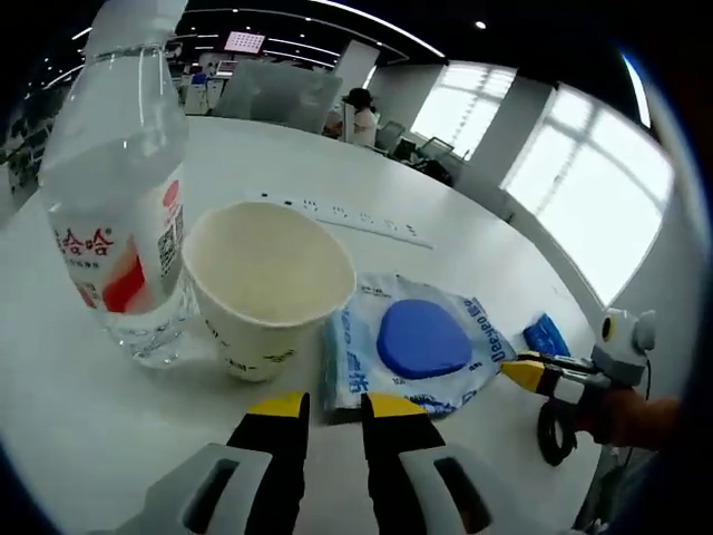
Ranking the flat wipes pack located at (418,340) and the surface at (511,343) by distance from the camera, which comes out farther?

The surface at (511,343).

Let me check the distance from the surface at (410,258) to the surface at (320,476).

240 millimeters.

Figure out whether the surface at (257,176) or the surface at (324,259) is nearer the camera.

The surface at (324,259).

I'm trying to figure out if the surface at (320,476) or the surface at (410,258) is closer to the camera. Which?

The surface at (320,476).

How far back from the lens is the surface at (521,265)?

425 millimeters.

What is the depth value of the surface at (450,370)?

167 millimeters.

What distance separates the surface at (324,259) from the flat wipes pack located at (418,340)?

106 millimeters.

